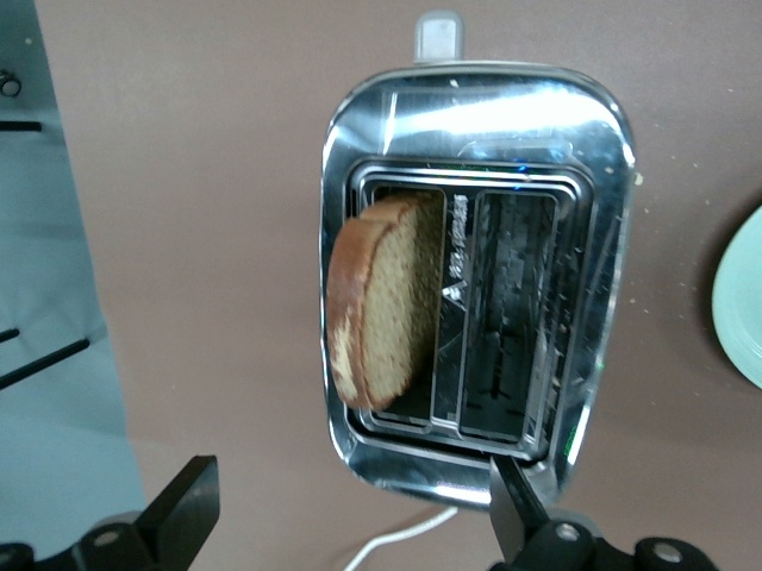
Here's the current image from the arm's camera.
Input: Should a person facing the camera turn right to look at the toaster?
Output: no
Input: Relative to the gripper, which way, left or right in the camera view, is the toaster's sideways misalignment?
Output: right
